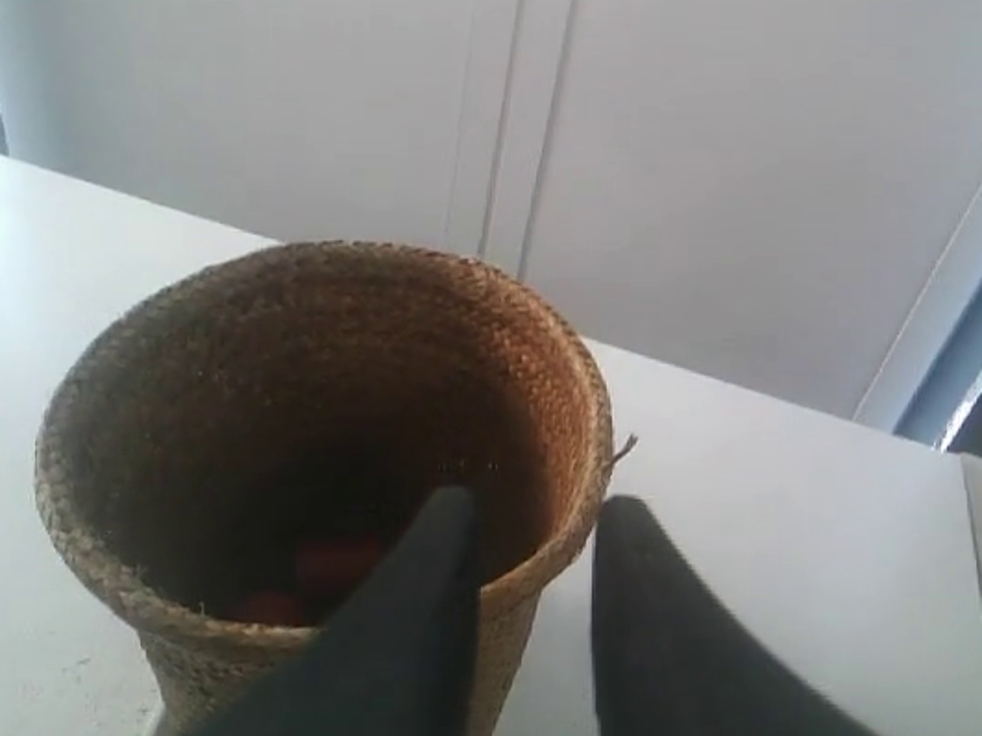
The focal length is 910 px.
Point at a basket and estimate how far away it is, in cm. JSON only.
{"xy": [302, 385], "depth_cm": 56.0}
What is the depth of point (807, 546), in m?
0.728
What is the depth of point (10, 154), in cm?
148.1
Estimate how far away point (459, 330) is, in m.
0.546
